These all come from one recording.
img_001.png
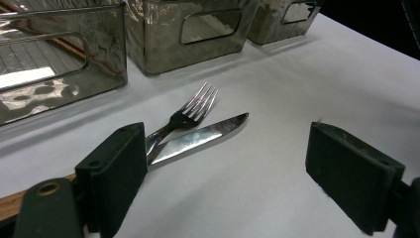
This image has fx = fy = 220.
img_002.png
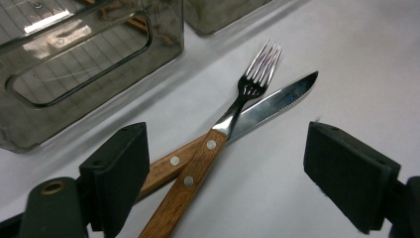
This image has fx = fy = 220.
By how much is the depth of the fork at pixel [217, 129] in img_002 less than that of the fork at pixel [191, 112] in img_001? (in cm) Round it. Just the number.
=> 5
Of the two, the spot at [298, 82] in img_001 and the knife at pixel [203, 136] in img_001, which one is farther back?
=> spot at [298, 82] in img_001
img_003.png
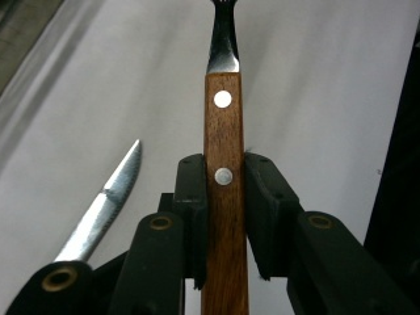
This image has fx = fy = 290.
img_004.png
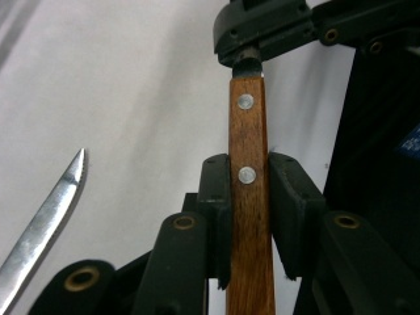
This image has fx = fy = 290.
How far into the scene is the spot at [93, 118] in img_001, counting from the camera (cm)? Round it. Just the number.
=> 18
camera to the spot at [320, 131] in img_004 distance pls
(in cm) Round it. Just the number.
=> 19
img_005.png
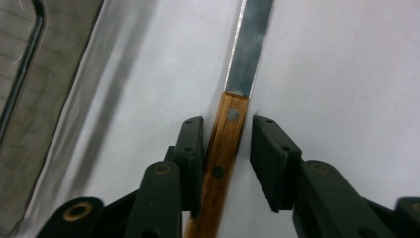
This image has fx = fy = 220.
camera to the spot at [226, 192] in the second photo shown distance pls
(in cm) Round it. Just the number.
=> 15
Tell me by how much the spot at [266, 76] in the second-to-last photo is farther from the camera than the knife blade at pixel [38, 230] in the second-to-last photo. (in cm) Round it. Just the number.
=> 3
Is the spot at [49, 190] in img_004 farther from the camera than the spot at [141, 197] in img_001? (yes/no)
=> yes
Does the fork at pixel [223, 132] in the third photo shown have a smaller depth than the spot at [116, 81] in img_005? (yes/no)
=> yes
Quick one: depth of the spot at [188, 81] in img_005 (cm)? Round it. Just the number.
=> 11
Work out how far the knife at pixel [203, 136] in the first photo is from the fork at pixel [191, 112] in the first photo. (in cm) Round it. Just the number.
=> 3
